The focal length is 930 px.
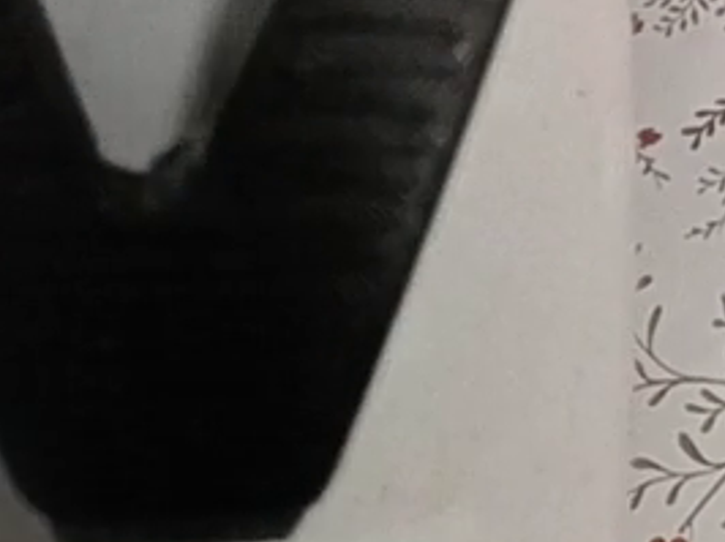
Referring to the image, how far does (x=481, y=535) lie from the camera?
0.205 ft

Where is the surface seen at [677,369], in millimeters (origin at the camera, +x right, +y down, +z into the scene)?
(94, 29, 268)

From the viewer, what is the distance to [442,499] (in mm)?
61

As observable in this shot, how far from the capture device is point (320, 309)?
0.040 meters

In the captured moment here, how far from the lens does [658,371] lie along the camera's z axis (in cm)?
26.8

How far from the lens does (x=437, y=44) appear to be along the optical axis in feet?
0.125

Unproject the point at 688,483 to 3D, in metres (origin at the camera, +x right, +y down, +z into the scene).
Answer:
(0.095, 0.062, 0.256)

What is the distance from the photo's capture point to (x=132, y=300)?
0.125ft

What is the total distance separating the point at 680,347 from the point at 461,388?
228 millimetres

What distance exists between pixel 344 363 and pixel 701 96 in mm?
287

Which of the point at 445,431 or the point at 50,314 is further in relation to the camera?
the point at 445,431

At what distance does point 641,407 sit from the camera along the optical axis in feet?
0.870

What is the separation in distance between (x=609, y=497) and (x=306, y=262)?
3.8 centimetres

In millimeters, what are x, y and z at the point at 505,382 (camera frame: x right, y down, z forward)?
(10, 7, 61)

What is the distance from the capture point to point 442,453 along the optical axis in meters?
0.061

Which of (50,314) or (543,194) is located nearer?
(50,314)

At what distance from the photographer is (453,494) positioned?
0.202 ft

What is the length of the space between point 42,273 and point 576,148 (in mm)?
37

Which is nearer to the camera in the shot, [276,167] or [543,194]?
[276,167]
